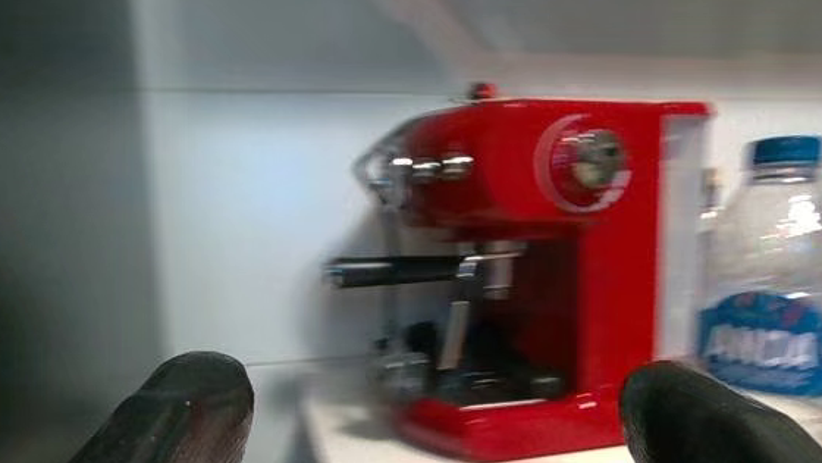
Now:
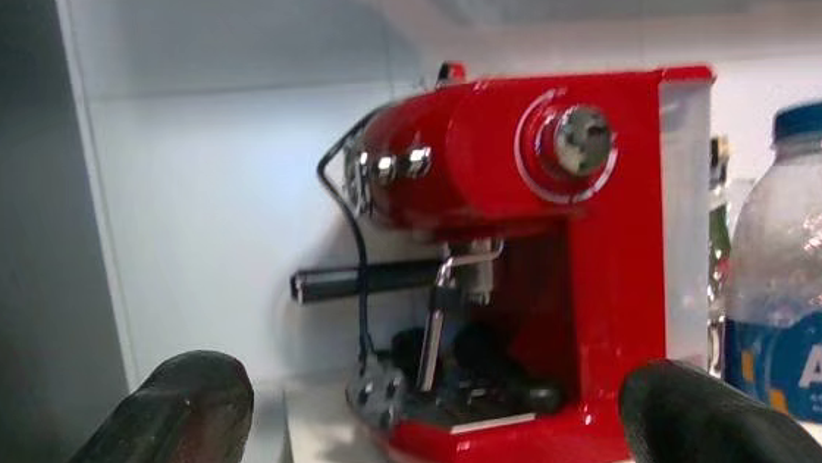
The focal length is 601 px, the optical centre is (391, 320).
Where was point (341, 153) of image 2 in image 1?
[376, 156]
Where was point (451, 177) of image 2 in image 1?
[481, 182]
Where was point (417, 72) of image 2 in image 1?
[446, 89]
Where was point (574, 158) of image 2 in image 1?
[589, 173]
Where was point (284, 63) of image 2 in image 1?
[327, 72]
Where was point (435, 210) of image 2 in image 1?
[463, 211]
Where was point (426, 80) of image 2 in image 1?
[455, 96]
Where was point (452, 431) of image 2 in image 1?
[465, 410]
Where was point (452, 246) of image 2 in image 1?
[478, 244]
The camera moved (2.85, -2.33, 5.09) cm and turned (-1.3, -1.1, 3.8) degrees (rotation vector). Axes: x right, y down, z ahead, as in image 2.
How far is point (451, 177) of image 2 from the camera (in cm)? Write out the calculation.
In image 1: (481, 182)
Lens distortion: small
Corrected for the turn = (481, 182) rotated by (1.3, 1.1, -3.8) degrees = (483, 161)
Shift in x = 483 − 451 = 32 px
Pixels from centre = 483 − 391 = 92 px
Depth = (focal length × move right − pixels from centre × move ahead) ÷ shift = (601 × 2.85 − 92 × 5.09) ÷ 32 = (1712.85 − 468.28) ÷ 32 = 1244.57 ÷ 32 = 38.9 cm
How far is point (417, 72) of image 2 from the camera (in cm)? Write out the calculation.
In image 1: (446, 89)
Lens distortion: small
Corrected for the turn = (446, 89) rotated by (1.3, 1.1, -3.8) degrees = (442, 69)
Shift in x = 442 − 417 = 25 px
Pixels from centre = 442 − 391 = 51 px
Depth = (focal length × move right − pixels from centre × move ahead) ÷ shift = (601 × 2.85 − 51 × 5.09) ÷ 25 = (1712.85 − 259.59) ÷ 25 = 1453.26 ÷ 25 = 58.1 cm
